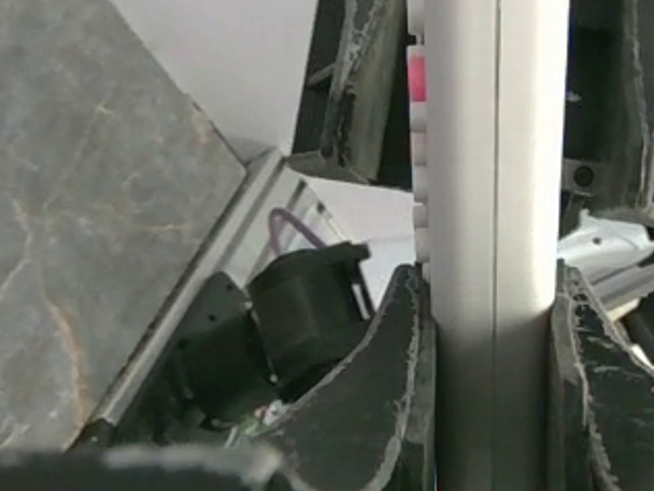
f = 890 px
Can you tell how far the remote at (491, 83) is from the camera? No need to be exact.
10 centimeters
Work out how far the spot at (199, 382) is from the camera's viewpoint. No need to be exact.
61 centimeters
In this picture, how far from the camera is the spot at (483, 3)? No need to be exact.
9 centimeters
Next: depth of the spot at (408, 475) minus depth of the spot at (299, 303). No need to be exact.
-47 centimeters
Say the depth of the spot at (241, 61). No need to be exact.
84 centimeters
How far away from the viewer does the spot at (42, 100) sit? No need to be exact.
65 centimeters
